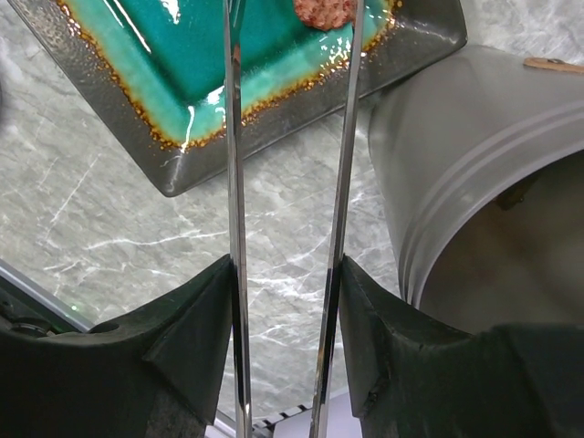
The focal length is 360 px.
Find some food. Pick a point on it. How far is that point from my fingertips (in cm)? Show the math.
Where the fingertips would meet: at (286, 261), depth ≈ 14.9 cm
Food: at (321, 14), depth ≈ 18.9 cm
Forward = object depth - fingertip depth = 18.9 - 14.9 = 4.0 cm
Right of the fingertips ≈ 1.7 cm
Down from the fingertips ≈ -12.6 cm
Straight-line distance = √(forward² + right² + down²) = √(4.0² + 1.7² + (-12.6)²) = 13.3 cm
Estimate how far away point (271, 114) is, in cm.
21.5
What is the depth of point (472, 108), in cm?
12.6
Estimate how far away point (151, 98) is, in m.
0.223
